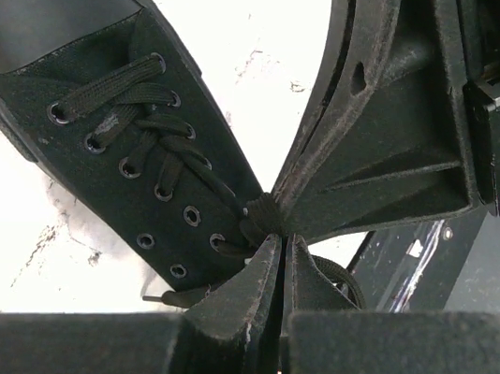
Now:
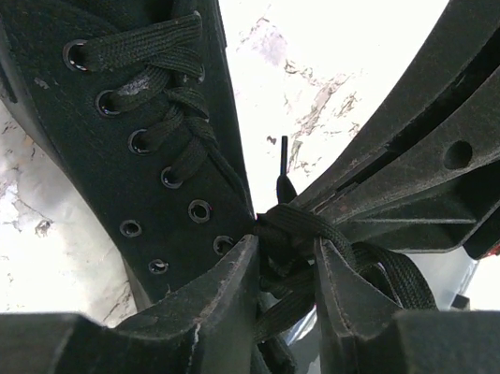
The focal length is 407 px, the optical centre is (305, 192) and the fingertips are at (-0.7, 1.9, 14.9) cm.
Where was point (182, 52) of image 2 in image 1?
[143, 87]
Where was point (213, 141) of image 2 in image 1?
[192, 153]
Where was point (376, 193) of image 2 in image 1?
[315, 147]
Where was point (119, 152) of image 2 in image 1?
[115, 180]
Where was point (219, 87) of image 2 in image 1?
[201, 108]
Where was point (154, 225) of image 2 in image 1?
[162, 235]
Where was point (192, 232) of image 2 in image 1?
[192, 235]
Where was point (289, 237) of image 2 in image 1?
[264, 227]
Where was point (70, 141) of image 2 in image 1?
[77, 179]
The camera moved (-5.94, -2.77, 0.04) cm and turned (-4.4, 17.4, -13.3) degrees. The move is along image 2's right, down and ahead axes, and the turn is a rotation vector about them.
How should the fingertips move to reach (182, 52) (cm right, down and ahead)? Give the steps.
In image 1: (143, 87)
Lens distortion: small
Without the rotation = (143, 87) rotated by (4.4, -17.4, 13.3) degrees = (10, -29)
Parallax in x = 10 - 182 = -172 px
Pixels from centre = 10 - 305 = -295 px
Depth = (focal length × move right - pixels from centre × move ahead) / parallax = (407 × (-5.94) - (-295) × 0.04) / (-172) = (-2417.58 - (-11.8)) / (-172) = -2405.78 / (-172) = 14.0 cm
Right of the camera = (x - centre x) × depth / focal length = (182 - 305) × 14.0 / 407 = -4.2 cm
Down from the camera = (y - centre y) × depth / focal length = (52 - 192) × 14.0 / 407 = -4.8 cm
From the fingertips = (right, down, depth) - fingertips = (-4.2, -4.8, 14.0) - (-0.7, 1.9, 14.9) = (-3.5, -6.7, -0.9) cm
Between the fingers? no
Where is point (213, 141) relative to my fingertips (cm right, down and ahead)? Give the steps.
In image 1: (192, 153)
Lens distortion: small
Without the rotation = (192, 153) rotated by (4.4, -17.4, 13.3) degrees = (59, 68)
Parallax in x = 59 - 213 = -154 px
Pixels from centre = 59 - 305 = -246 px
Depth = (focal length × move right - pixels from centre × move ahead) / parallax = (407 × (-5.94) - (-246) × 0.04) / (-154) = (-2417.58 - (-9.84)) / (-154) = -2407.74 / (-154) = 15.6 cm
Right of the camera = (x - centre x) × depth / focal length = (213 - 305) × 15.6 / 407 = -3.5 cm
Down from the camera = (y - centre y) × depth / focal length = (141 - 192) × 15.6 / 407 = -2.0 cm
From the fingertips = (right, down, depth) - fingertips = (-3.5, -2.0, 15.6) - (-0.7, 1.9, 14.9) = (-2.8, -3.9, 0.7) cm
Between the fingers? no
